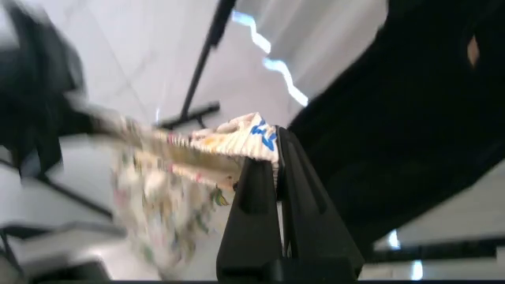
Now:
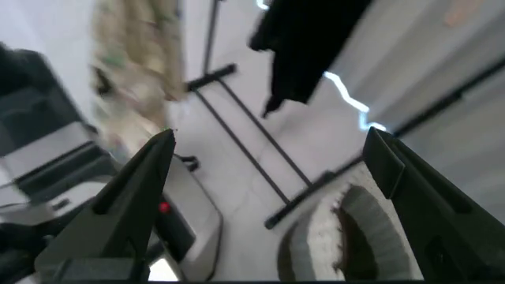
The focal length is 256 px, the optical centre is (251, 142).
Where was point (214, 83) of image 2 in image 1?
[192, 121]
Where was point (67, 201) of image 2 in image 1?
out of view
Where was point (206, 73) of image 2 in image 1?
[186, 113]
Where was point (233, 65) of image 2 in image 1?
[218, 105]
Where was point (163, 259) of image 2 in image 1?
out of view
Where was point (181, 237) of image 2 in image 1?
out of view
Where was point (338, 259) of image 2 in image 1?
out of view
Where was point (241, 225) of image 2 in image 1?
out of view
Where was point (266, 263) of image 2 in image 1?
out of view
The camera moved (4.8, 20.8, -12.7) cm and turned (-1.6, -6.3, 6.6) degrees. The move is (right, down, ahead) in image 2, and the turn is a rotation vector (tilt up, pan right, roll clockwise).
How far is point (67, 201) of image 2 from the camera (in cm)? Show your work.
Same point in image 1: out of view, so can't triangulate
Estimated depth ~ 42.8 cm
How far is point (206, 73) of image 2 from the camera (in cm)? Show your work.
Same point in image 1: (186, 113)
Lens distortion: small
Corrected for the turn = (186, 113) rotated by (1.6, 6.3, -6.6) degrees = (212, 112)
Shift in y = 112 - 73 = 39 px
Pixels from centre = 112 - 142 = -30 px
Depth = (focal length * move down - pixels from centre * move ahead) / shift = (256 * 20.8 - (-30) * (-12.7)) / 39 = (5324.8 - 381) / 39 = 4943.8 / 39 = 126.8 cm
